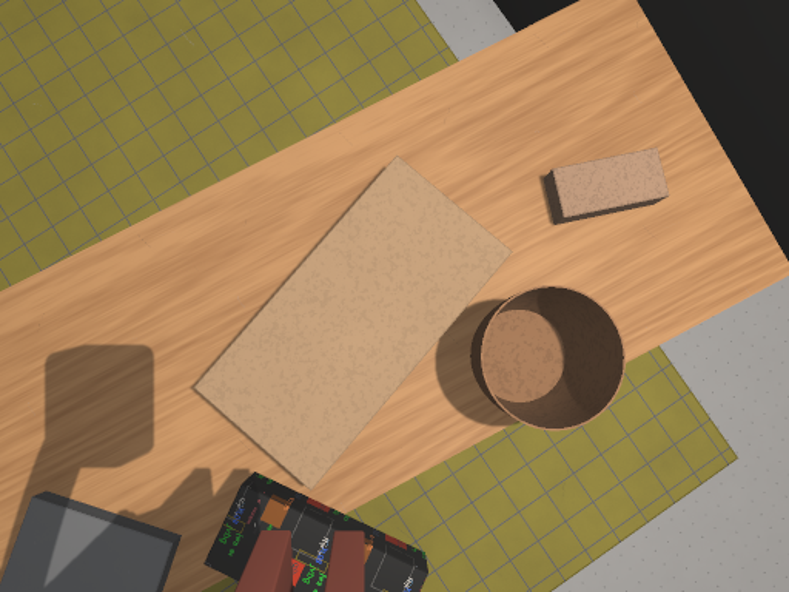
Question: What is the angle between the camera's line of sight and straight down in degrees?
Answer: 5

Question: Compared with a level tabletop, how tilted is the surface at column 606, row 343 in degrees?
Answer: 89

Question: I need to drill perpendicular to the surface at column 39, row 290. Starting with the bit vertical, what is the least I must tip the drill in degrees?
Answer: 0

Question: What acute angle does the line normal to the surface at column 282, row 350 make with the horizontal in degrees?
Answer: 90

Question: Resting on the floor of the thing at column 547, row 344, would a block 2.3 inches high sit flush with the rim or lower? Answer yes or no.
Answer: Yes.

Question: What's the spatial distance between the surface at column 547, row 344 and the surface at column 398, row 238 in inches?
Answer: 5.0

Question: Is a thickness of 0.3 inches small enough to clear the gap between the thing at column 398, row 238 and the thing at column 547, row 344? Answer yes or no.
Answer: Yes.

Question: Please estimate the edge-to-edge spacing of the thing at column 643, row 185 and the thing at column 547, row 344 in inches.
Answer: 2.3

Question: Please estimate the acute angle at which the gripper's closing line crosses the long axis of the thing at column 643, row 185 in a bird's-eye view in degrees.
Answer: 12

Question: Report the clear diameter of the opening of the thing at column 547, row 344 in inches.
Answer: 3.0

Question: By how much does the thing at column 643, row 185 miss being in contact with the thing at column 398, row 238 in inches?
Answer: 1.7

